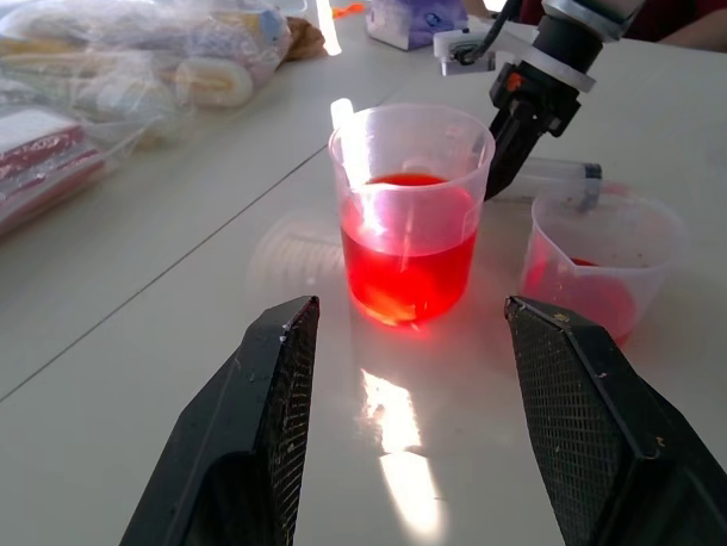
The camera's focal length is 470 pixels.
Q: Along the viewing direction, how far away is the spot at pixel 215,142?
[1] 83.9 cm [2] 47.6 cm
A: 2
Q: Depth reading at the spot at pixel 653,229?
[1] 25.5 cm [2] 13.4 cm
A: 1
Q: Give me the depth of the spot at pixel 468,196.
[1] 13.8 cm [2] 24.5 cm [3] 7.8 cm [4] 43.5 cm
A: 2
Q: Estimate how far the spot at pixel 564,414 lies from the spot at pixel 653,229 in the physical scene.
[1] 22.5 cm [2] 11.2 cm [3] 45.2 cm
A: 1
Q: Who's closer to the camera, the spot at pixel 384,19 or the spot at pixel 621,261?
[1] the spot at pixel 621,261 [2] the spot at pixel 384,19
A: 1
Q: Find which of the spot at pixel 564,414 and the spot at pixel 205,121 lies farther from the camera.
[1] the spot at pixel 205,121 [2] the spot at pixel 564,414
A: 1
